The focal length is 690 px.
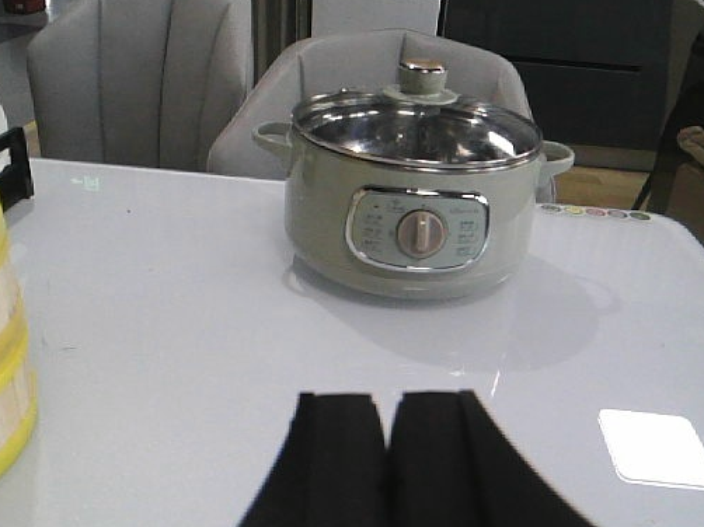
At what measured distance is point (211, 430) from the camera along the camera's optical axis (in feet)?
1.540

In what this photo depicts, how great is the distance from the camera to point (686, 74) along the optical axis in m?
2.171

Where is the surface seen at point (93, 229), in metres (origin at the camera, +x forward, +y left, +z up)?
(0.729, 0.267, 0.036)

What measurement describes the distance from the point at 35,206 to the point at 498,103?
1.981ft

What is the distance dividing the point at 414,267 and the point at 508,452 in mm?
486

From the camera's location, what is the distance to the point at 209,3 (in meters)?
1.449

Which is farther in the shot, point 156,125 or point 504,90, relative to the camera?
point 156,125

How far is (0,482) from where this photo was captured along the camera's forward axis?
1.379 feet

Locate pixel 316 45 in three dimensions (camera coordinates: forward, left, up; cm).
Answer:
(101.5, 5.2, 32.0)

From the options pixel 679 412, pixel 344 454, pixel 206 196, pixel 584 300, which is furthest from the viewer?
pixel 206 196

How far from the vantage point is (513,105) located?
0.933 meters

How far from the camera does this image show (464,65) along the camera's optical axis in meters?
0.991

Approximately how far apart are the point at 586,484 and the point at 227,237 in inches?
17.31

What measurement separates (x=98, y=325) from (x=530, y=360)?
0.354m

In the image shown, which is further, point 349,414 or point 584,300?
point 584,300

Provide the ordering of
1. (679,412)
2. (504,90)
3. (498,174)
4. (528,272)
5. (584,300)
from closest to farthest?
1. (679,412)
2. (498,174)
3. (584,300)
4. (528,272)
5. (504,90)

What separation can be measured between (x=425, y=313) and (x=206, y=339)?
193 millimetres

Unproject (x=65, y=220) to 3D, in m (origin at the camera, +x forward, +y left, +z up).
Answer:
(0.741, 0.300, 0.045)

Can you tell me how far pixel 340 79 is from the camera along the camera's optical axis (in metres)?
1.012

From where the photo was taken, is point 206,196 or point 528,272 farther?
point 206,196

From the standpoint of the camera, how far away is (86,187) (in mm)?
824

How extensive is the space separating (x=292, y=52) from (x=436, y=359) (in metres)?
0.619

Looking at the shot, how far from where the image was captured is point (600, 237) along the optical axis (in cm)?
79.9
